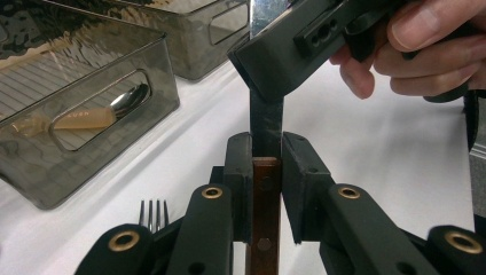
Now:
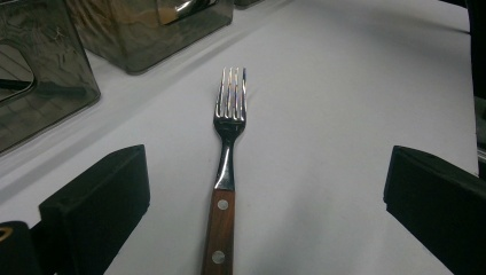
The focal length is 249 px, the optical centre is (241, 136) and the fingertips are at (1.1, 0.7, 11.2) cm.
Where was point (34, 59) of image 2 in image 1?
out of view
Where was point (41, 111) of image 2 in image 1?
out of view
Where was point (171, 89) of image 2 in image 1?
[87, 228]
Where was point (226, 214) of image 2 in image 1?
out of view
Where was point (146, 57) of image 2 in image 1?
[54, 191]
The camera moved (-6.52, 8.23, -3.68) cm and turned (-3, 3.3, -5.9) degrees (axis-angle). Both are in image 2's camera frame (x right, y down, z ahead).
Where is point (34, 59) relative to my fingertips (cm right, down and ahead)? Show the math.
Same point in image 1: out of view, so can't triangulate
Depth ≈ 14.0 cm
Right of the camera ≈ -11.8 cm
Down from the camera ≈ -4.4 cm
From the fingertips = (right, down, depth) - fingertips = (-11.8, -4.4, 14.0) - (1.1, 0.7, 11.2) = (-12.9, -5.1, 2.8) cm
Would the fingertips close on that exact spot? no
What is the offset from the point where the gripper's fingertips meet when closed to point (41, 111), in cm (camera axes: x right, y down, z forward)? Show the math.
Same point in image 1: out of view, so can't triangulate
Depth ≈ 15.7 cm
Right of the camera ≈ -12.8 cm
Down from the camera ≈ -1.6 cm
From the fingertips = (right, down, depth) - fingertips = (-12.8, -1.6, 15.7) - (1.1, 0.7, 11.2) = (-13.9, -2.3, 4.5) cm
Would the fingertips close on that exact spot? no
